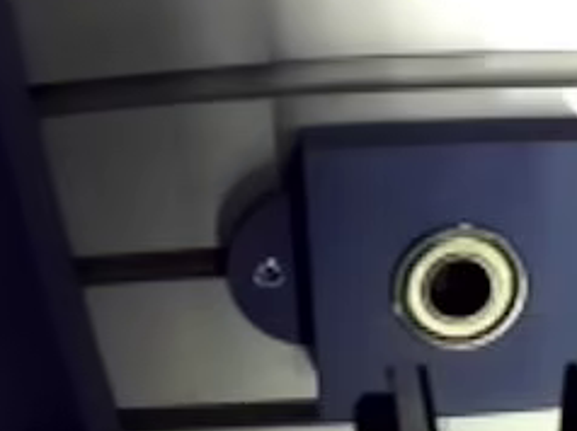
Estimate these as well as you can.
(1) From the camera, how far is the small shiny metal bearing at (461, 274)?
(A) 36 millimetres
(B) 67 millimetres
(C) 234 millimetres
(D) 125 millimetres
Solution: C
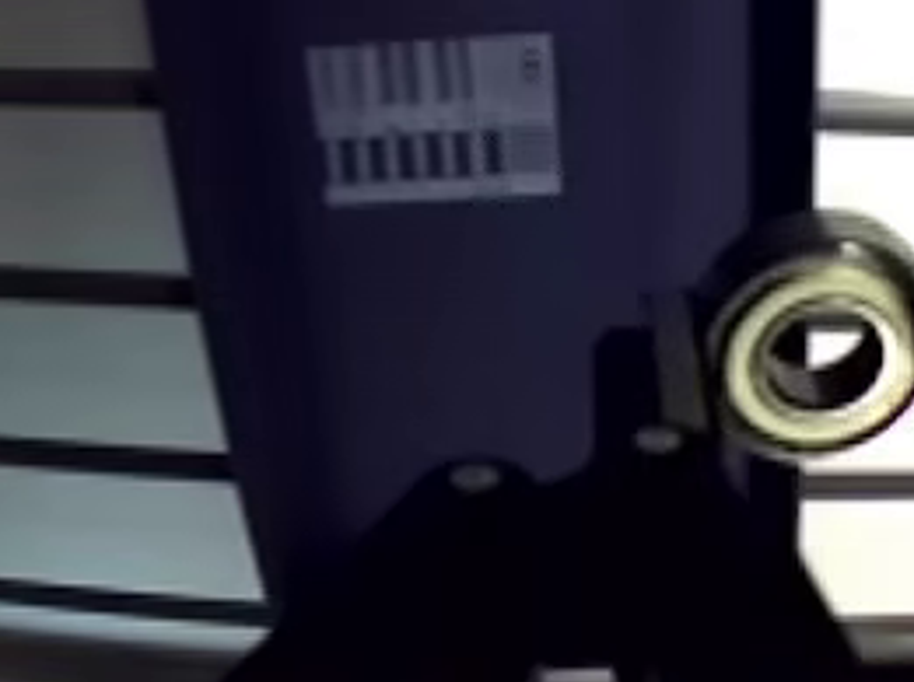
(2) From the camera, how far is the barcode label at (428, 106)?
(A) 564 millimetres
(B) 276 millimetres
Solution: B
